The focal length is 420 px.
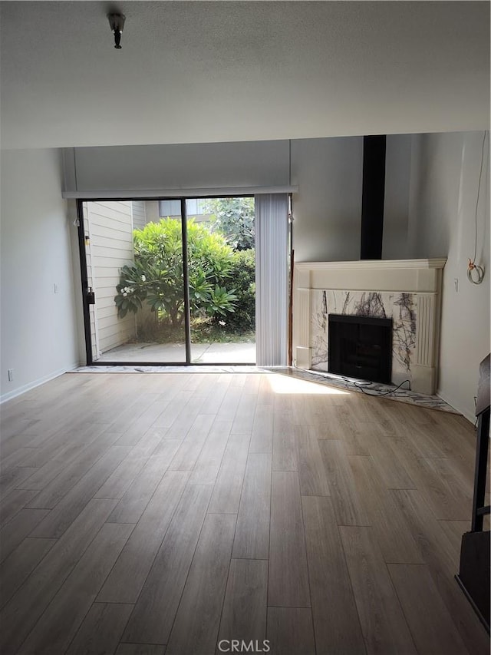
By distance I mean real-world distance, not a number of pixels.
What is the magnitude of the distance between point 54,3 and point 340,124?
1.95 m

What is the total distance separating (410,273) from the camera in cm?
437

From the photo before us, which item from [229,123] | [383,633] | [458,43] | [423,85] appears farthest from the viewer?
[229,123]

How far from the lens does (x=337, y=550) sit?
6.33 ft

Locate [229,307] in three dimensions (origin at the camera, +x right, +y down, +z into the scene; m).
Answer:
(-0.25, -0.32, 6.70)

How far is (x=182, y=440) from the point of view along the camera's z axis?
3.24 meters

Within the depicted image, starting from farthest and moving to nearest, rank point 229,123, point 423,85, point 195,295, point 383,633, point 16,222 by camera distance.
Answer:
point 195,295
point 16,222
point 229,123
point 423,85
point 383,633

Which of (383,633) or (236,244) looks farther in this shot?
(236,244)

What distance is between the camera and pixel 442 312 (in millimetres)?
4199

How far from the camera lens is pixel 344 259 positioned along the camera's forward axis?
530 centimetres

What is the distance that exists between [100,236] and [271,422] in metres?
3.85

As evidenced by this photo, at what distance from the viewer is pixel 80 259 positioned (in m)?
5.71

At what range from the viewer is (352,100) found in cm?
254

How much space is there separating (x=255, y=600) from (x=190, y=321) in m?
4.73

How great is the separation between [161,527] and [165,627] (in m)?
0.63

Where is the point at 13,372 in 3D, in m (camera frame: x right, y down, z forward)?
(-2.44, 0.47, 4.43)

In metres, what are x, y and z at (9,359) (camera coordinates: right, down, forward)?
(-2.44, 0.33, 4.36)

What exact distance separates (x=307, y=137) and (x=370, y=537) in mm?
2731

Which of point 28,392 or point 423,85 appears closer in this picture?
point 423,85

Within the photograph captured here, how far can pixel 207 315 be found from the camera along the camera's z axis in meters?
6.54

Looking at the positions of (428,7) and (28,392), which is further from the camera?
(28,392)

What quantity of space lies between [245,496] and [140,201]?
4.58 meters

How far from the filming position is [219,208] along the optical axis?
6.31 meters
